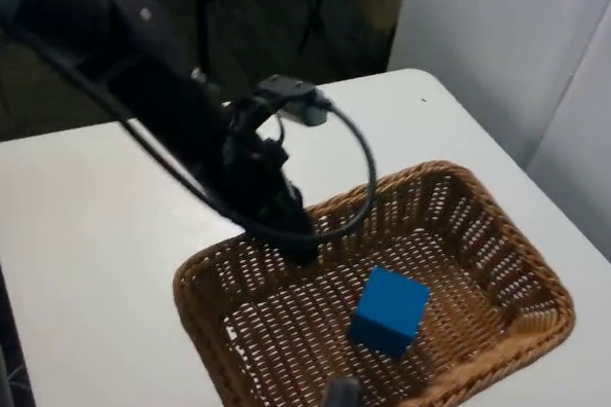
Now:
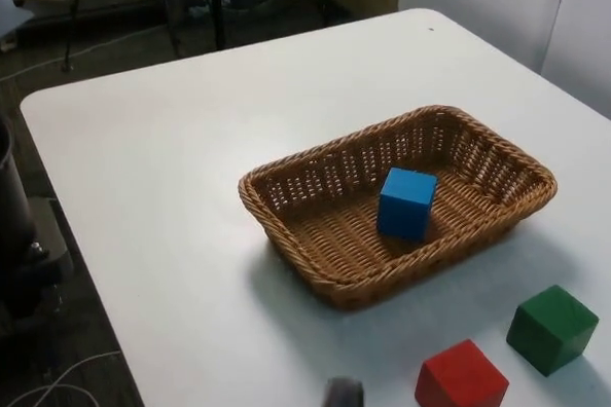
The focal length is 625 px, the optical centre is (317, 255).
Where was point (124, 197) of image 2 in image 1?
[76, 304]
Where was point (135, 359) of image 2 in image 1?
out of view
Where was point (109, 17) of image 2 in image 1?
out of view
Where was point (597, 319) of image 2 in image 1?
out of view
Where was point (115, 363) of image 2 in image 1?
hidden
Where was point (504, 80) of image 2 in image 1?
[490, 177]
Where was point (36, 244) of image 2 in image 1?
out of view
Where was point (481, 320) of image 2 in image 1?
out of view
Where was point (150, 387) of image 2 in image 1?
out of view
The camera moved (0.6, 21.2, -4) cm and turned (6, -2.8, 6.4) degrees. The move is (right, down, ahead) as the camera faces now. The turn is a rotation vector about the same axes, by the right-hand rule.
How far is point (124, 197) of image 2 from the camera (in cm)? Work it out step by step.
In image 1: (76, 304)
Lens distortion: small
Corrected for the turn = (76, 304) rotated by (-6, 2.8, -6.4) degrees = (117, 394)
Parallax in y = 394 - 197 = 197 px
Pixels from centre = 394 - 255 = 139 px
Depth = (focal length · move down - pixels from centre · move ahead) / parallax = (625 · 21.2 - 139 · (-4)) / 197 = (13250 - (-556)) / 197 = 13806 / 197 = 70.1 cm
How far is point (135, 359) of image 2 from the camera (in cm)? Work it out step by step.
In image 1: out of view, so can't triangulate
Estimated depth ≈ 54.9 cm
